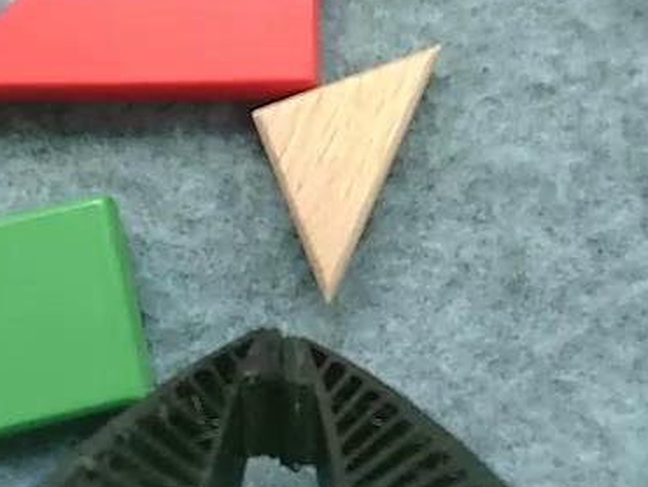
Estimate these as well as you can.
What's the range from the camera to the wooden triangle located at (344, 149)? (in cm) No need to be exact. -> 13 centimeters
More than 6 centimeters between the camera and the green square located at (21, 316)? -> yes
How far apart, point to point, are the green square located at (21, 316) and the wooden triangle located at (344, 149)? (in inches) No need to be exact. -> 2 inches
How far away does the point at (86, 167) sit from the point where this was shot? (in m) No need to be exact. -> 0.14 meters
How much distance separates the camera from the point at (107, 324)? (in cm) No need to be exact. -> 13 centimeters
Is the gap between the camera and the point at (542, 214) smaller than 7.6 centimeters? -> no
